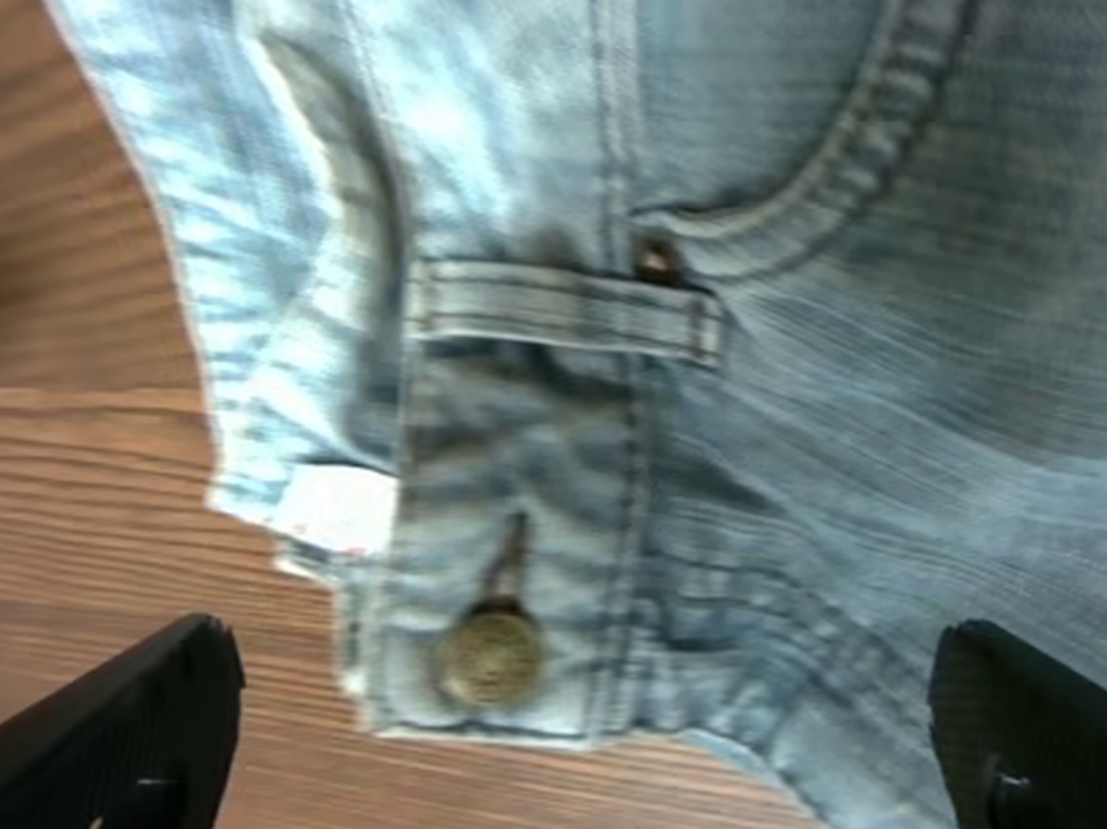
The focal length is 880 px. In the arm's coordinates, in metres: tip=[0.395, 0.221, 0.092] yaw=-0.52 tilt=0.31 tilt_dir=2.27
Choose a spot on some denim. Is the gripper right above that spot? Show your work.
Denim: pixel (822, 222)
Going straight down, the gripper lands at: (718, 371)
Gap right in the picture ≈ 0.018 m
Gap up in the picture ≈ 0.032 m
Picture right, in the arm's axes = (cos(yaw), sin(yaw)) = (cos(-0.52), sin(-0.52)) = (0.868, -0.497)
Picture up, in the arm's axes = (-sin(yaw), cos(yaw)) = (0.497, 0.868)
Move = gap right * picture right + gap up * picture up = 0.018 * (0.868, -0.497) + 0.032 * (0.497, 0.868) = (0.032, 0.019) m
Target = tip + move = (0.395, 0.221) + (0.032, 0.019) = (0.427, 0.240) m
Distance to move = sqrt(0.032^2 + 0.019^2) = 0.037 m
Lined up (within 0.02 m)? 0.037 >= 0.02, so no
